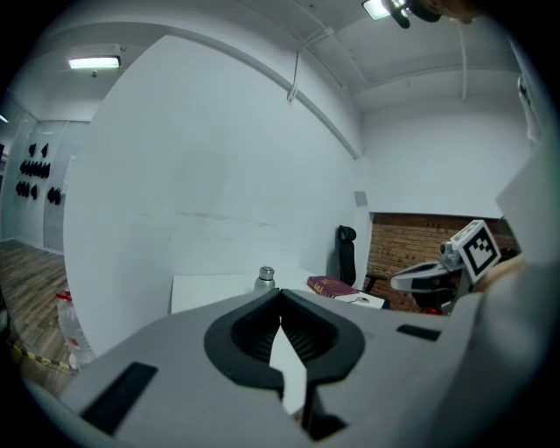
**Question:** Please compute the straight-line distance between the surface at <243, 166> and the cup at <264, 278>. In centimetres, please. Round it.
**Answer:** 57

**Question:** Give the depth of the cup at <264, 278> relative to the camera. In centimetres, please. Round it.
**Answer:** 44

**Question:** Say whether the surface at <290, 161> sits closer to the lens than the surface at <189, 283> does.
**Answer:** No

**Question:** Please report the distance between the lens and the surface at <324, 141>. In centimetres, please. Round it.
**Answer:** 113

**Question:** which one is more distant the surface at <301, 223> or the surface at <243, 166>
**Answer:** surface at <301, 223>

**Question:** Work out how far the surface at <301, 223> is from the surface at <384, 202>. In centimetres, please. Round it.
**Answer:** 131

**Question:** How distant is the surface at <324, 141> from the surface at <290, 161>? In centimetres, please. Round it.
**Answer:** 57

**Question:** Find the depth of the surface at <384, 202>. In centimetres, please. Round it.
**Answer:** 144

